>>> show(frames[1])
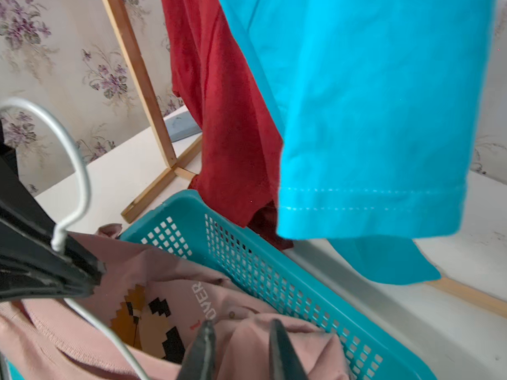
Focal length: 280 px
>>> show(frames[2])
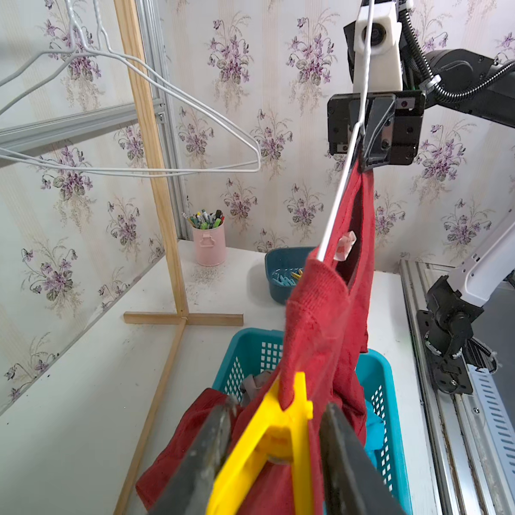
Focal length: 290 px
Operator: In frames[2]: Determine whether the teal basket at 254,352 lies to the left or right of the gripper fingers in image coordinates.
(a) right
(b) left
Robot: (b)
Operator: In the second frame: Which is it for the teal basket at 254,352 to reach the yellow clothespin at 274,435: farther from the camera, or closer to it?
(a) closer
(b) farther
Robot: (a)
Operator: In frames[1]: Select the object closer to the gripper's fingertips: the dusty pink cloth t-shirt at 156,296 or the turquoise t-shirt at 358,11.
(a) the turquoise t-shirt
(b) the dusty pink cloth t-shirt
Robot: (a)
